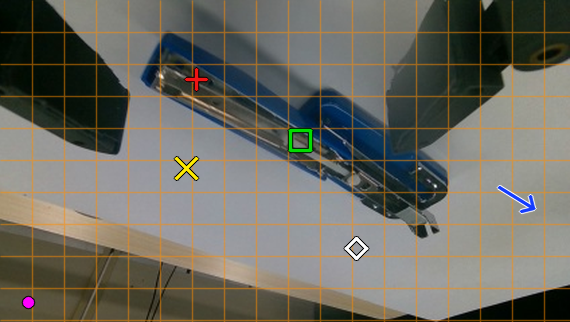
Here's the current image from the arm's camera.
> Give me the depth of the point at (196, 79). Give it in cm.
Approx. 12.4 cm.
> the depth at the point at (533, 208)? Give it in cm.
Approx. 25.7 cm.
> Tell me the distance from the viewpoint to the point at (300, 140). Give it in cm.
Approx. 15.6 cm.
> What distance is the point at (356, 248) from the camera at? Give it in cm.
Approx. 30.8 cm.
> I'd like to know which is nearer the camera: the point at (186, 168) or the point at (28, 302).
The point at (186, 168).
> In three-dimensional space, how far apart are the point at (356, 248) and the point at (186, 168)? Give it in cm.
Approx. 19.5 cm.
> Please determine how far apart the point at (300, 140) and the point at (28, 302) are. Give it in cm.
Approx. 133.7 cm.
